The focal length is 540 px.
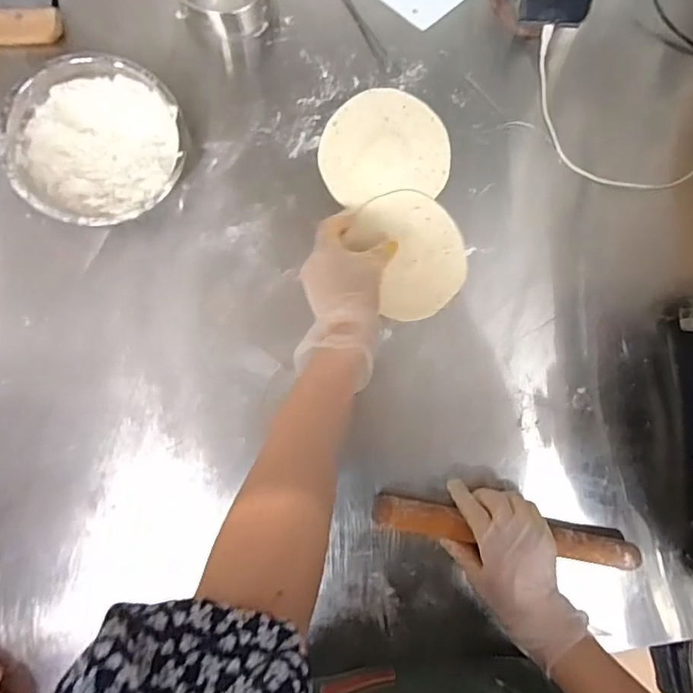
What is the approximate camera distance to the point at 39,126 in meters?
0.511

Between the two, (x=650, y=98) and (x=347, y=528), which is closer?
(x=347, y=528)

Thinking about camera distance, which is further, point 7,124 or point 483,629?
point 483,629

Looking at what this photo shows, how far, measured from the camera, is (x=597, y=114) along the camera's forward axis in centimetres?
83.9

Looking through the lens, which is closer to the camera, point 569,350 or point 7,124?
point 7,124

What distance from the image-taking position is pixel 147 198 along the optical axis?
50.6cm

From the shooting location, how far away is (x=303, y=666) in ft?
1.004

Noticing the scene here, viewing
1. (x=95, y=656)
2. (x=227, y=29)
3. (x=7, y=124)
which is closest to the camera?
(x=95, y=656)

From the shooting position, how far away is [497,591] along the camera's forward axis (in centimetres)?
52.0

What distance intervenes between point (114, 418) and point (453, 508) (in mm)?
339

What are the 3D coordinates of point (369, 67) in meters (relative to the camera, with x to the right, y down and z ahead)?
(0.025, -0.296, 0.544)

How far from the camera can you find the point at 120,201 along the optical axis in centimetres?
51.2

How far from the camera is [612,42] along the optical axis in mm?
729

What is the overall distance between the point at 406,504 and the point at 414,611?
0.110 m

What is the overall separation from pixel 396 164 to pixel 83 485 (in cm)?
43.5

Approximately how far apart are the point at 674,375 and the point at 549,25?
0.491 metres

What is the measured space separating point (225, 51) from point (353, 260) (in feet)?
0.973

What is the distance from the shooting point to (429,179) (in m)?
0.551

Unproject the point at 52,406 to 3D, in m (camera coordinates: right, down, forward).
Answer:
(-0.273, 0.052, 0.569)

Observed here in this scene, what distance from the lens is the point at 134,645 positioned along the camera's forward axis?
0.319 metres

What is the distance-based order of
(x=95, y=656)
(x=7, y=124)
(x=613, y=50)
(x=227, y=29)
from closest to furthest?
(x=95, y=656)
(x=7, y=124)
(x=227, y=29)
(x=613, y=50)

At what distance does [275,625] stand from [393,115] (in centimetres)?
45.9

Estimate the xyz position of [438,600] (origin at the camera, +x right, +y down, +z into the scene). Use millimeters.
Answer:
(100, 258, 585)
